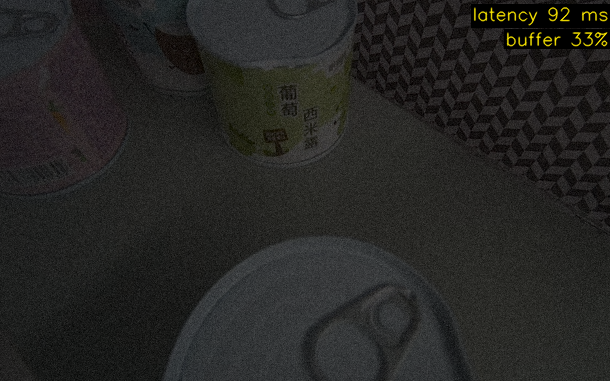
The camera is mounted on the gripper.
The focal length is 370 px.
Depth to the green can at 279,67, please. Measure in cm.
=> 15.1 centimetres
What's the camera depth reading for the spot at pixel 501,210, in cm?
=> 18.5 centimetres
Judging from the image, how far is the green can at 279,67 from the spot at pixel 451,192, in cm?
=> 10.8 centimetres
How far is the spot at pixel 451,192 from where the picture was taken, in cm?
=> 19.1 centimetres
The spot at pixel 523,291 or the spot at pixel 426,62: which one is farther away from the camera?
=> the spot at pixel 426,62
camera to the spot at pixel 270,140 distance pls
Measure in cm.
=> 18.3 centimetres
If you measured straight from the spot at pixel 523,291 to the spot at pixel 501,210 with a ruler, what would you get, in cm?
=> 4.1 centimetres
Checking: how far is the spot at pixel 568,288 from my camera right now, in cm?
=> 16.1 centimetres
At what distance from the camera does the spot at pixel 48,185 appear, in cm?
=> 18.2 centimetres
